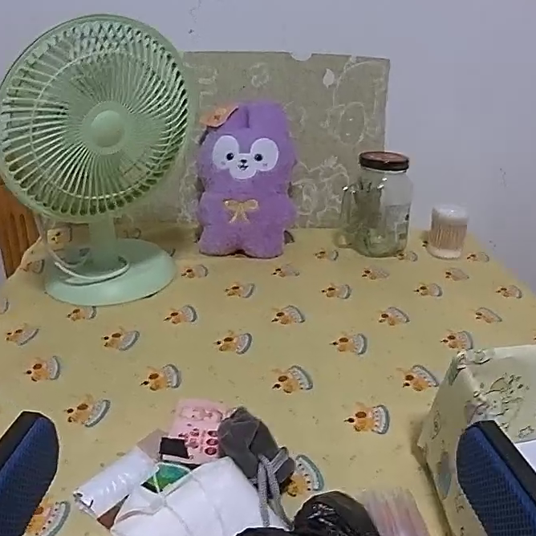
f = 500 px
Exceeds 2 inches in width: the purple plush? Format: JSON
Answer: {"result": true}
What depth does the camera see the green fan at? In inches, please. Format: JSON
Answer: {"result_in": 17}
